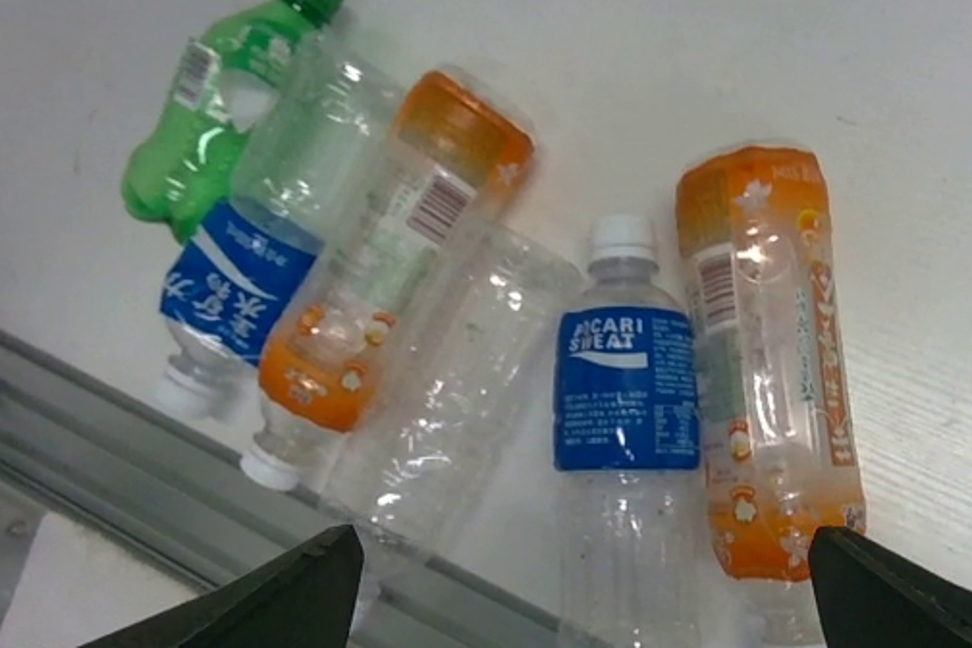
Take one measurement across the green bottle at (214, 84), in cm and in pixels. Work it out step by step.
Physical size ≈ 4.7 cm
Edges: (180, 64), (262, 114)
Apparent size = √((262 − 180)² + (114 − 64)²) = 96 px
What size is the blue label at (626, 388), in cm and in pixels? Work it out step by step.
Physical size ≈ 6.6 cm
Edges: (626, 307), (626, 467)
Apparent size = 467 − 307 = 160 px
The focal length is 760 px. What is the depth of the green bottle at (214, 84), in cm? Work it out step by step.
Depth = focal length × physical size / apparent size = 760 × 4.7 / 96 = 37.2 cm
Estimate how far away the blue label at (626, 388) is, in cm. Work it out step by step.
Depth = focal length × physical size / apparent size = 760 × 6.6 / 160 = 31.4 cm
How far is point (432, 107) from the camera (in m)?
0.342
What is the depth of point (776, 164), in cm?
30.5
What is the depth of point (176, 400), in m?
0.391
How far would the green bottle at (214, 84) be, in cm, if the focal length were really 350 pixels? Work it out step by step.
Depth = focal length × physical size / apparent size = 350 × 4.7 / 96 = 17.1 cm
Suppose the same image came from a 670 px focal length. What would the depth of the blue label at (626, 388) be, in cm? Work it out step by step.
Depth = focal length × physical size / apparent size = 670 × 6.6 / 160 = 27.6 cm
